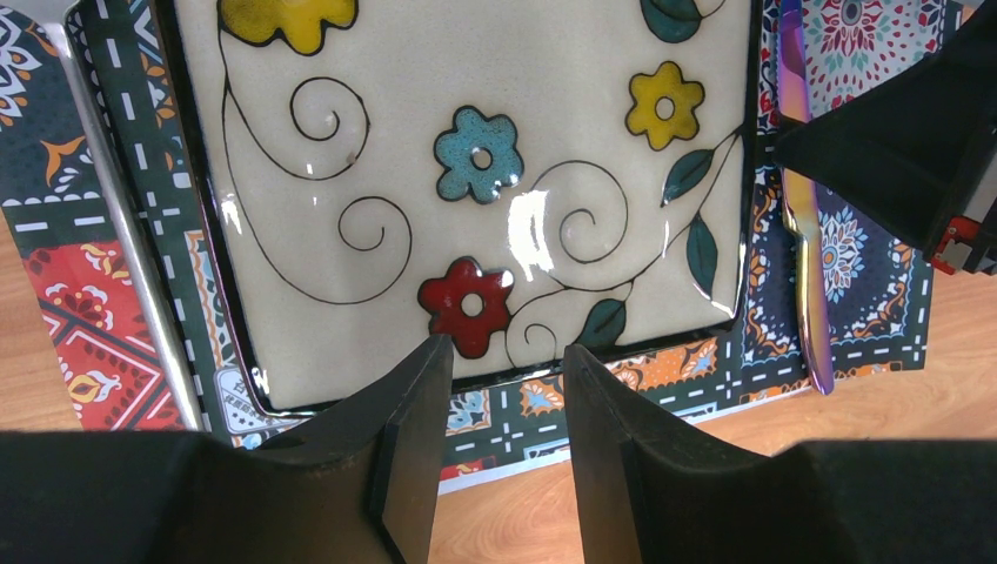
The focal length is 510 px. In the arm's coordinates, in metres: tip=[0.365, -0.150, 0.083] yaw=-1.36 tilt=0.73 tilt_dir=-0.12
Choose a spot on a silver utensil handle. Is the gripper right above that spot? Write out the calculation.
Silver utensil handle: pixel (129, 248)
Where the gripper would land: (466, 307)
Offset right in the picture ≈ -0.115 m
Offset up in the picture ≈ 0.025 m
Picture right, in the arm's axes = (cos(yaw), sin(yaw)) = (cos(-1.36), sin(-1.36)) = (0.209, -0.978)
Picture up, in the arm's axes = (-sin(yaw), cos(yaw)) = (0.978, 0.209)
Move = offset right × picture right + offset up × picture up = -0.115 × (0.209, -0.978) + 0.025 × (0.978, 0.209) = (0.000, 0.118) m
Target = tip + move = (0.365, -0.150) + (0.000, 0.118) = (0.365, -0.032) m
Distance to move = √(0.000² + 0.118²) = 0.118 m
Lined up (within 0.02 m)? 0.118 ≥ 0.02, so no
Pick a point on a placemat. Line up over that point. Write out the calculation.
Placemat: pixel (870, 270)
Where the gripper would land: (466, 307)
Offset right in the picture ≈ 0.223 m
Offset up in the picture ≈ 0.009 m
Picture right, in the arm's axes = (cos(yaw), sin(yaw)) = (cos(-1.36), sin(-1.36)) = (0.209, -0.978)
Picture up, in the arm's axes = (-sin(yaw), cos(yaw)) = (0.978, 0.209)
Move = offset right × picture right + offset up × picture up = 0.223 × (0.209, -0.978) + 0.009 × (0.978, 0.209) = (0.055, -0.216) m
Target = tip + move = (0.365, -0.150) + (0.055, -0.216) = (0.420, -0.366) m
Distance to move = √(0.055² + (-0.216)²) = 0.223 m
Already lined up (within 0.02 m)? 0.223 ≥ 0.02, so no
